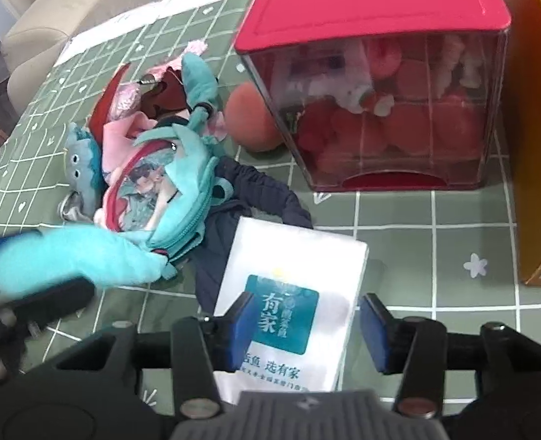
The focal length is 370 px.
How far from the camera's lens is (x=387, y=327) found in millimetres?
95

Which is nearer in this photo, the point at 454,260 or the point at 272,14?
the point at 272,14

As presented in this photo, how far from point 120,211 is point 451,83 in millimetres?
224

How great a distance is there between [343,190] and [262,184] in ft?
0.168

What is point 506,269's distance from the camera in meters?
0.165

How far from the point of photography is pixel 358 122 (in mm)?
174

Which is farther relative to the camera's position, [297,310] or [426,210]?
[426,210]

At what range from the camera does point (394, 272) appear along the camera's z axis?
19.0 centimetres

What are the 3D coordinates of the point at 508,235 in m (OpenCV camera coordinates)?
(0.129, 0.009, 0.173)

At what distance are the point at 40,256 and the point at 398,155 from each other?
0.607ft

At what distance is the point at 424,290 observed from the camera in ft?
0.588

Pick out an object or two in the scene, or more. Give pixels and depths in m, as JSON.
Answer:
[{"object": "teal printed label", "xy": [290, 305], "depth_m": 0.167}]

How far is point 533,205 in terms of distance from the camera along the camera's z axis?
142 mm

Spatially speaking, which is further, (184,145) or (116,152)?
(116,152)

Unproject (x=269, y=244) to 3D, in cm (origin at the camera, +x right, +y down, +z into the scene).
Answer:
(0.0, 1.1, 17.4)

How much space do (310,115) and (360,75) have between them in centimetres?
3.6

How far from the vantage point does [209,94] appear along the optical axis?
0.285m

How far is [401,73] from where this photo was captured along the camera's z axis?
0.143m
